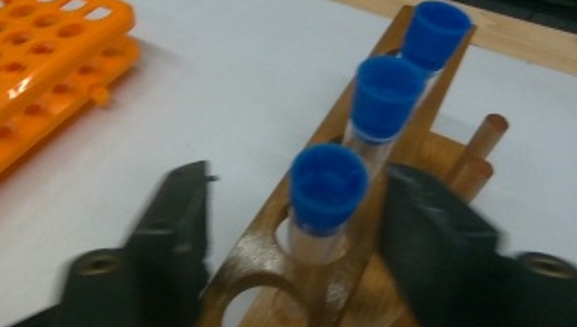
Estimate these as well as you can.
From where this photo was taken, how far away is the wooden rack at <262, 314>, in cm? Just the number.
17.2

Does the camera see the spot at <103, 28> at a greater distance than the spot at <531, 118>?
no

distance camera the spot at <282, 30>
Use cm. Just the number.
33.3

is the spot at <284, 262> nearer to camera compared to the spot at <51, 70>
yes

So how far away from us is the spot at <533, 126> in this picture, in cm? Just the number.
27.8

Give me the range from the camera to the spot at <387, 286>. Use cm. Just the number.
18.4

Find the distance between the spot at <387, 286> and the wooden rack at <262, 314>. Use cm. Just the number.
5.7

